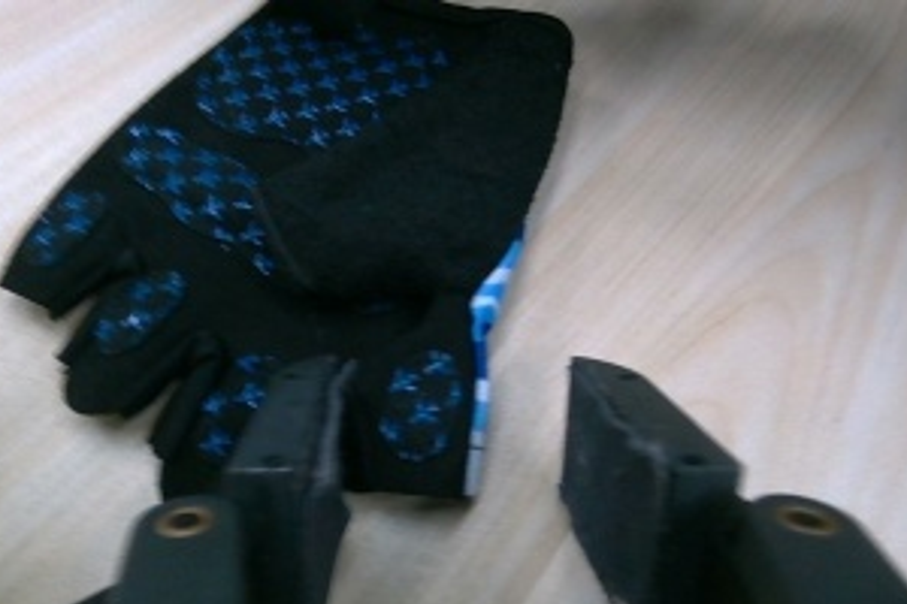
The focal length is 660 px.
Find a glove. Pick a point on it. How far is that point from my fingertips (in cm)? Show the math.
Where the fingertips would meet: at (458, 406), depth: about 11.4 cm
Glove: at (282, 224), depth: about 11.9 cm
Forward = object depth - fingertip depth = 11.9 - 11.4 = 0.5 cm
Right of the fingertips: about -3.1 cm
Down from the fingertips: about -3.2 cm
Total distance = sqrt(forward^2 + right^2 + down^2) = sqrt(0.5^2 + (-3.1)^2 + (-3.2)^2) = 4.5 cm
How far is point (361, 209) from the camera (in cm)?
12.0
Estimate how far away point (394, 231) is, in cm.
11.8
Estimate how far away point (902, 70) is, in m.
0.165
